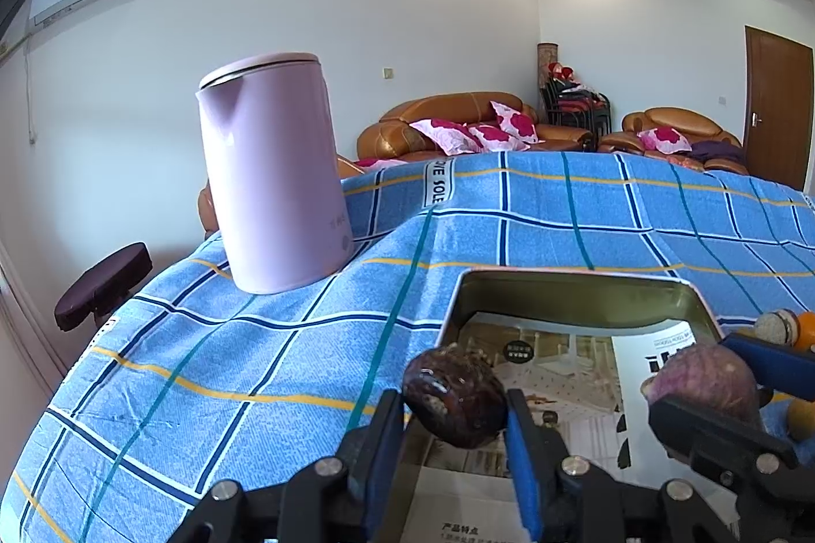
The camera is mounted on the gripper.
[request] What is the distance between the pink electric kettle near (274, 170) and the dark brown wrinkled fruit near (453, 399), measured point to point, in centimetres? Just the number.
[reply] 25.5
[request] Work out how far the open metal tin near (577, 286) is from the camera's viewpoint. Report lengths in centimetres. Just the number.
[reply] 20.8
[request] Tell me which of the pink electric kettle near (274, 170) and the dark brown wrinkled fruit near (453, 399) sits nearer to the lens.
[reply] dark brown wrinkled fruit
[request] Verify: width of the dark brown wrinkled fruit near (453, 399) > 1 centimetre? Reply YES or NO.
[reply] YES
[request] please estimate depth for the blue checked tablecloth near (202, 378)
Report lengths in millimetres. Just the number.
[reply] 207
